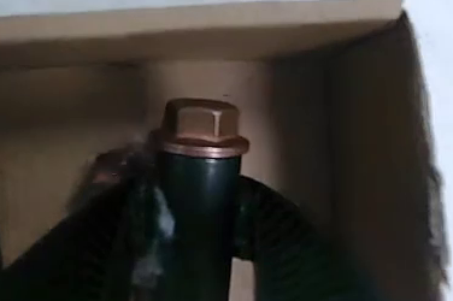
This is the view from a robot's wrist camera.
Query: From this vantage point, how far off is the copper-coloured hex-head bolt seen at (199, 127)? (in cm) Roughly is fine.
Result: 12
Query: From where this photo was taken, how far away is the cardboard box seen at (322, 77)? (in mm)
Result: 158
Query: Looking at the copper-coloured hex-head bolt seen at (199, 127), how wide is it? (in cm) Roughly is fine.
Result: 2
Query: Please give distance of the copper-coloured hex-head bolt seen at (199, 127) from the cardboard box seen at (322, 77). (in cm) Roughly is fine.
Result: 5
